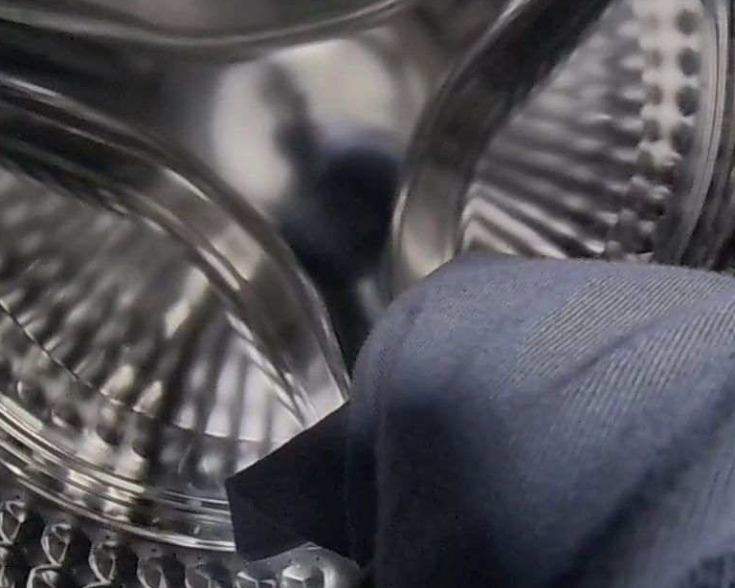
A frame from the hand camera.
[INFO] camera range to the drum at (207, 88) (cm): 18.5
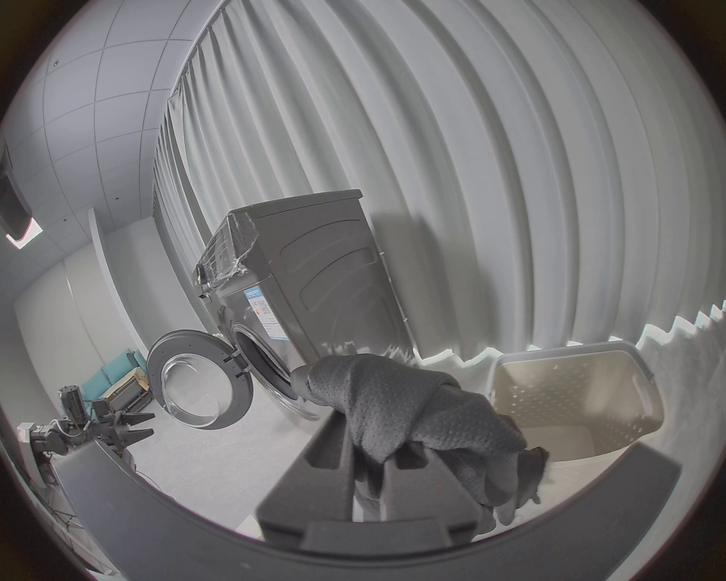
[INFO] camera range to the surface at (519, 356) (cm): 37.7
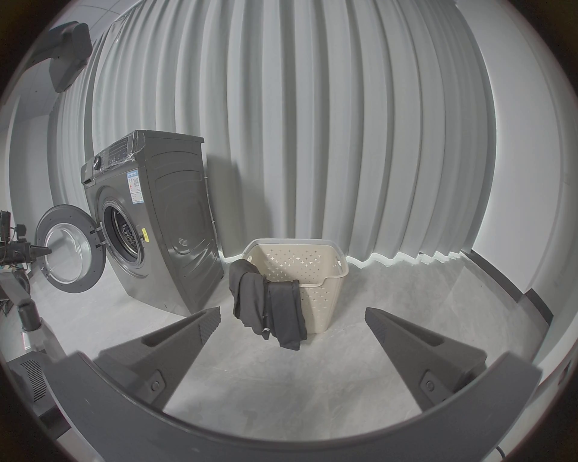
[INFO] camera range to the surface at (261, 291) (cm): 46.0
